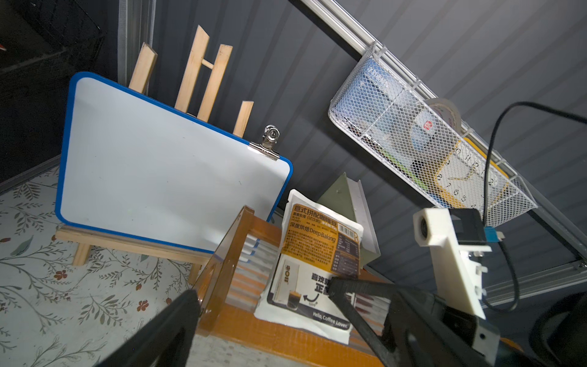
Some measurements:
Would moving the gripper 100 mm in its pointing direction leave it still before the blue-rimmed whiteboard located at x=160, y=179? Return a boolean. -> True
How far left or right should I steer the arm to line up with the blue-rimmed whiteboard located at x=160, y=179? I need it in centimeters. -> The left/right displacement of the blue-rimmed whiteboard located at x=160, y=179 relative to the tool tip is 19.6 cm to the left.
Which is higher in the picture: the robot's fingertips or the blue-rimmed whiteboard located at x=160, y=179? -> The blue-rimmed whiteboard located at x=160, y=179 is higher in the picture.
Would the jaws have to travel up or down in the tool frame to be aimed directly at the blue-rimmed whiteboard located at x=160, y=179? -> To aim directly at the blue-rimmed whiteboard located at x=160, y=179, the end effector must shift, in its own frame, down.
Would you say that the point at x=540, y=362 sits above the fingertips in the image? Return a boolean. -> False.
